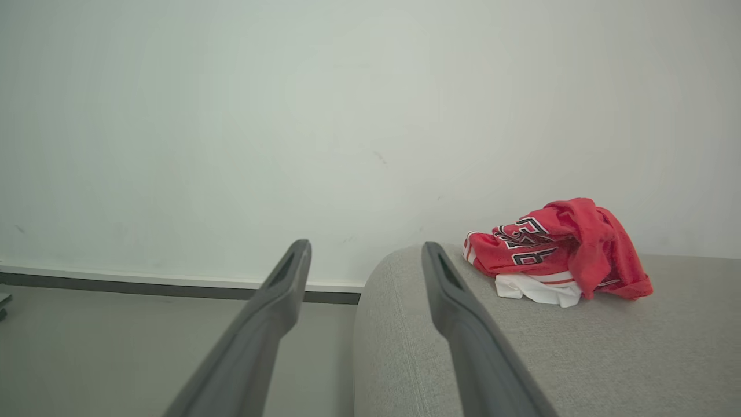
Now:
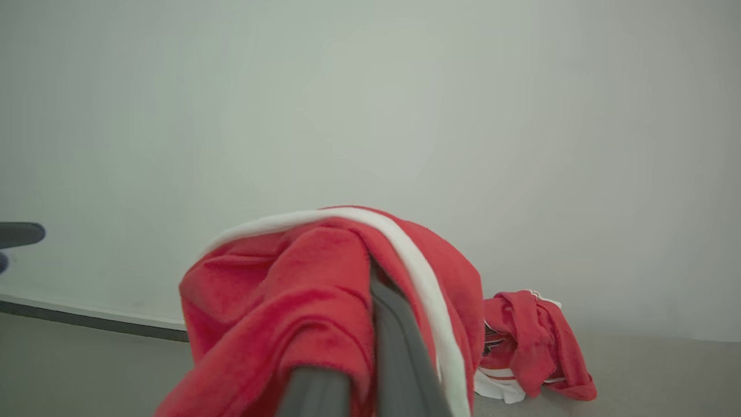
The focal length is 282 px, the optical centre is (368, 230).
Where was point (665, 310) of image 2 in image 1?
[679, 236]
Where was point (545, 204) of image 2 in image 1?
[568, 131]
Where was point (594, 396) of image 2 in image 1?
[650, 291]
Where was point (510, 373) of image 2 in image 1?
[569, 275]
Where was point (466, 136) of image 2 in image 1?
[489, 58]
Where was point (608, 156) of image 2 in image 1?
[633, 76]
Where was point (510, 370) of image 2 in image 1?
[569, 273]
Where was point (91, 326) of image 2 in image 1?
[112, 290]
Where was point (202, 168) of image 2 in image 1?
[210, 112]
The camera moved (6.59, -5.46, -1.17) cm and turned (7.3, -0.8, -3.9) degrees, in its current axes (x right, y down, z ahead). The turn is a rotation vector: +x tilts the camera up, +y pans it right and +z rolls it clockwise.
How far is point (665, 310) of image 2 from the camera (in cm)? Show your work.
Match in image 1: (679, 236)
Lens distortion: too large to triangulate
Estimated depth: about 80.0 cm
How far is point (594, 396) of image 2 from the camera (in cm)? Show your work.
Match in image 1: (650, 291)
Lens distortion: too large to triangulate
Estimated depth: about 29.7 cm
